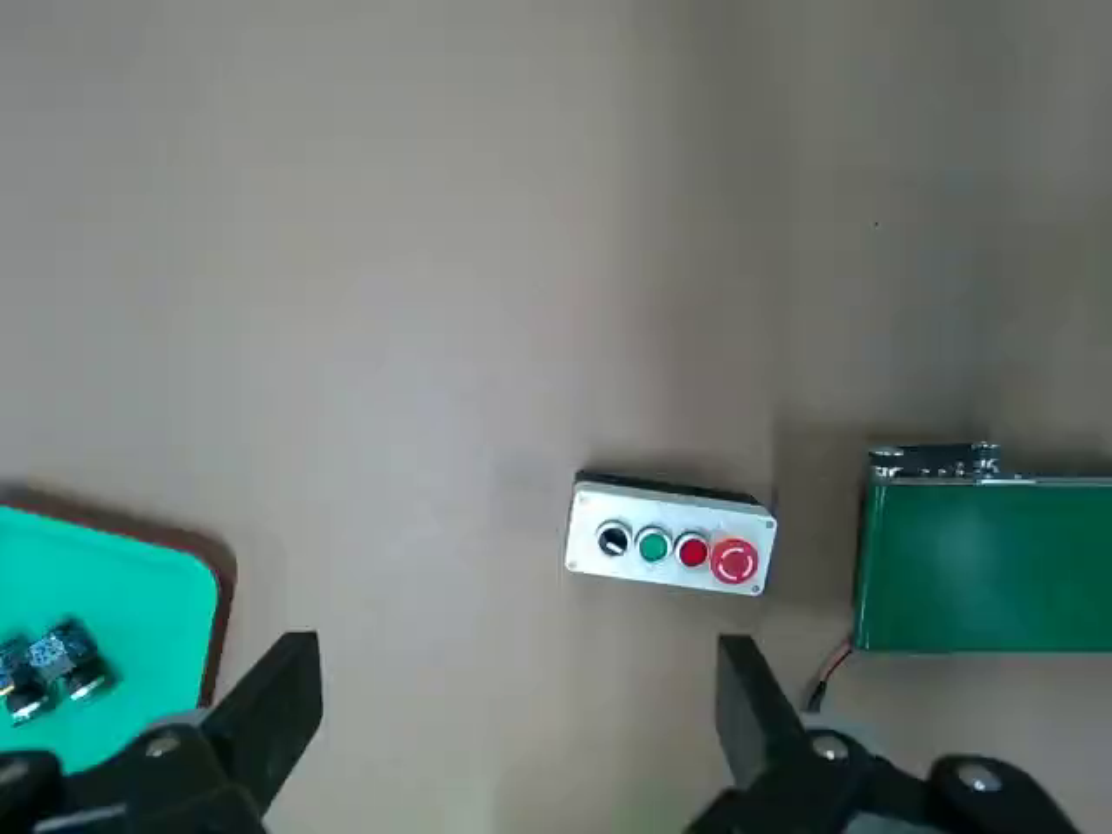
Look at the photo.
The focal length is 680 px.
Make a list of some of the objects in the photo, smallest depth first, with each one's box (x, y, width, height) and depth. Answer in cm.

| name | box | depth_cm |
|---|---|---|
| push button control box | [565, 473, 212, 123] | 55.9 |
| green rectangular box | [853, 445, 259, 208] | 56.7 |
| small black cylindrical part | [5, 674, 44, 51] | 62.6 |
| small black cylindrical part | [63, 655, 48, 45] | 63.0 |
| teal tray | [0, 506, 222, 265] | 64.0 |

